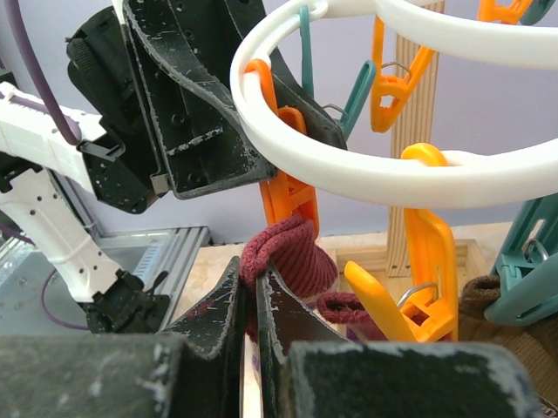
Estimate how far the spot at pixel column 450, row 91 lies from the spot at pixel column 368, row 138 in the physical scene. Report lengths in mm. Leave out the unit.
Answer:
152
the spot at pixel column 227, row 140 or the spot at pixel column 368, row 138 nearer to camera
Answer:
spot at pixel column 227, row 140
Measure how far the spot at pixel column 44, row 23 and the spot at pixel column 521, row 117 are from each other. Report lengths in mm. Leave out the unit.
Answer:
832
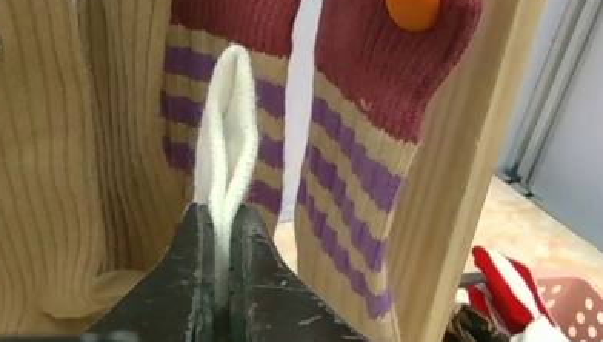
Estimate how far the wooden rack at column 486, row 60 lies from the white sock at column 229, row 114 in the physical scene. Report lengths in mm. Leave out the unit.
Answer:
117
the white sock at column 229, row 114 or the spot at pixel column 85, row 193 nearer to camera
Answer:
white sock at column 229, row 114
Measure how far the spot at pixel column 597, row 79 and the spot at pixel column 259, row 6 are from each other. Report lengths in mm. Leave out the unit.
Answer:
684
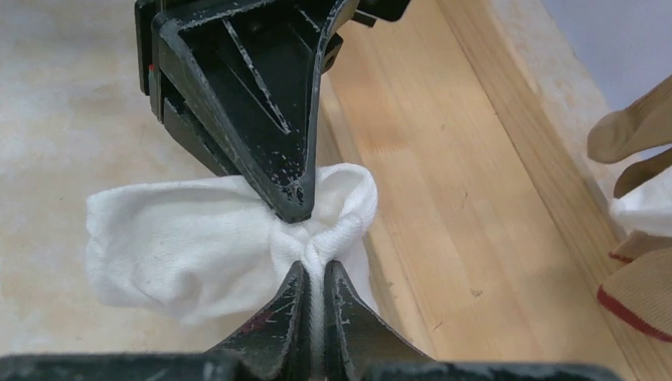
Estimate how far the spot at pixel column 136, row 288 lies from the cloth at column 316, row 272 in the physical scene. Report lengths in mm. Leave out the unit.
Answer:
72
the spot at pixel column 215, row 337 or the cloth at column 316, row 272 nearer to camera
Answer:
cloth at column 316, row 272
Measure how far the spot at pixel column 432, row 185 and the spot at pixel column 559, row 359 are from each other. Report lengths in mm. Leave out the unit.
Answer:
172
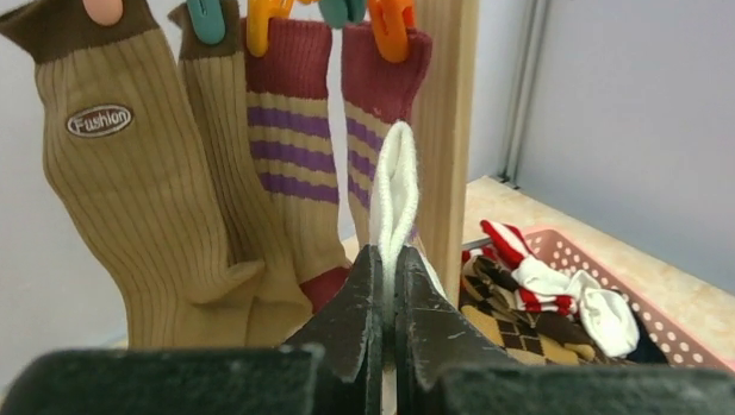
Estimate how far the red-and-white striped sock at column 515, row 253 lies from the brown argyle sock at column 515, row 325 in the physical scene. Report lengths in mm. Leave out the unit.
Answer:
93
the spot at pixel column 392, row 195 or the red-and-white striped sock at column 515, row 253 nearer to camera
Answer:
spot at pixel column 392, row 195
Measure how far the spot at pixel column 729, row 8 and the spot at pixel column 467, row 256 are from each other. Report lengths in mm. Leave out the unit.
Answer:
457
